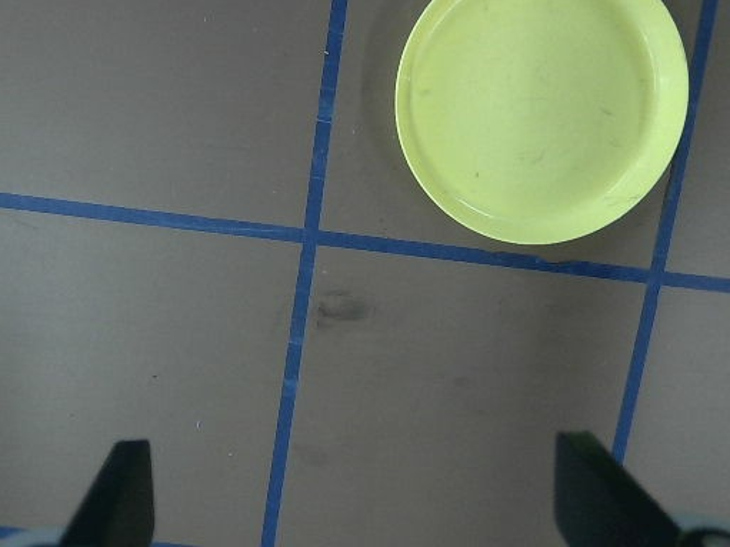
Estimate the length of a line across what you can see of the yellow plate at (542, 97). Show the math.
True size: about 18.8 cm
Edge pixels: (396, 94), (687, 94)
Apparent size = 687 - 396 = 291 px
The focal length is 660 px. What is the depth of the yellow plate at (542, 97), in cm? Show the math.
Distance from the camera = focal length * true size / apparent size = 660 * 18.8 / 291 = 42.6 cm
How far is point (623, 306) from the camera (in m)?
0.459
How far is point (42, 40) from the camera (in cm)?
42.2
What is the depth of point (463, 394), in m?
0.466
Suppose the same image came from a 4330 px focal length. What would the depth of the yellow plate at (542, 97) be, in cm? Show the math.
Distance from the camera = focal length * true size / apparent size = 4330 * 18.8 / 291 = 279.7 cm
